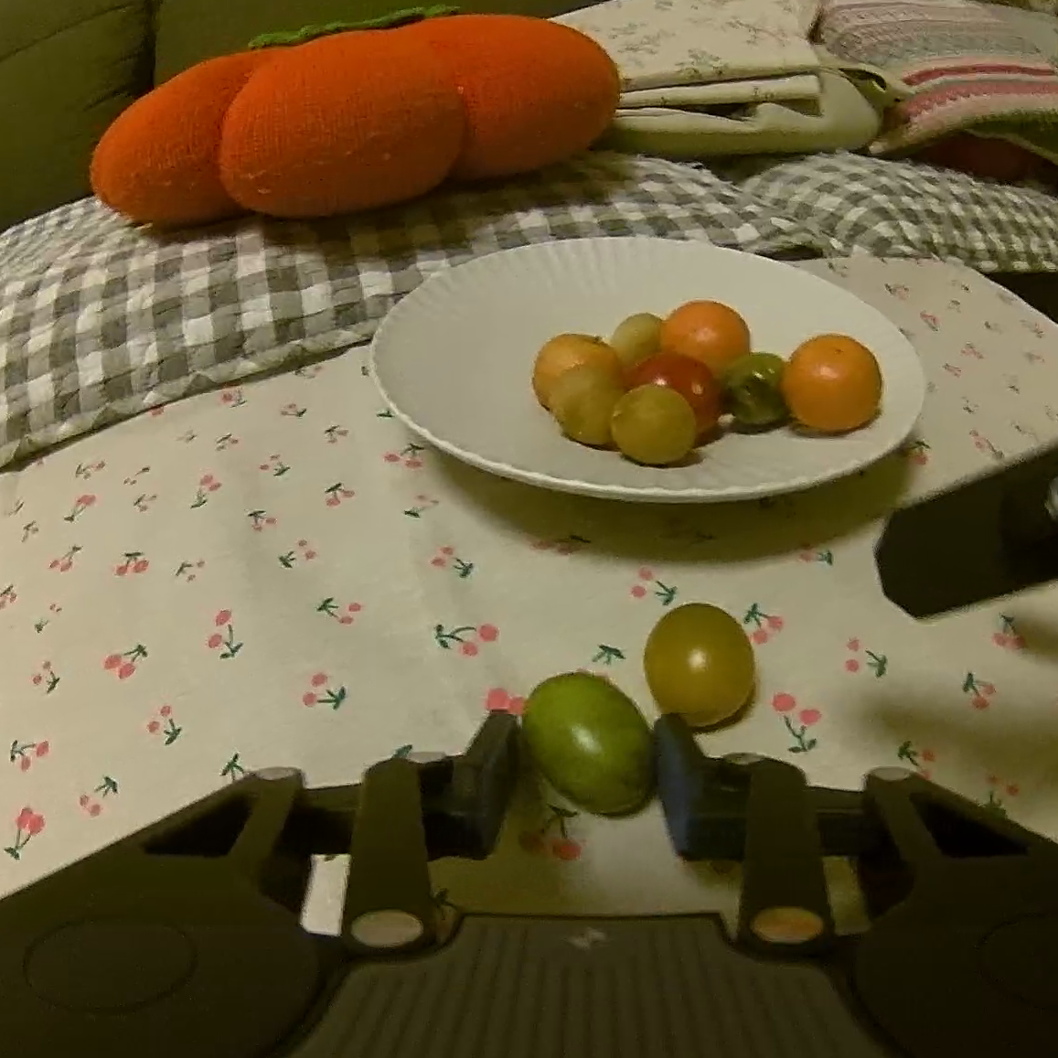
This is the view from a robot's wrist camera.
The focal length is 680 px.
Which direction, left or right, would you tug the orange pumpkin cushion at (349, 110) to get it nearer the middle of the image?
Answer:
Right.
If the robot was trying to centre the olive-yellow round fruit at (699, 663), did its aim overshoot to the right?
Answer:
No.
